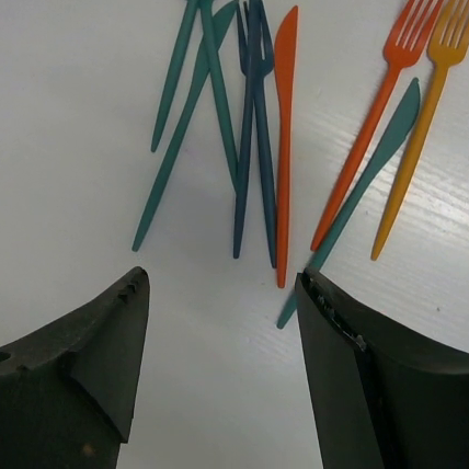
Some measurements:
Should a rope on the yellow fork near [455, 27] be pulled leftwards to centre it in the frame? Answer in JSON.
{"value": "yes"}
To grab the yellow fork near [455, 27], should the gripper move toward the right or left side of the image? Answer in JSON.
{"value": "right"}
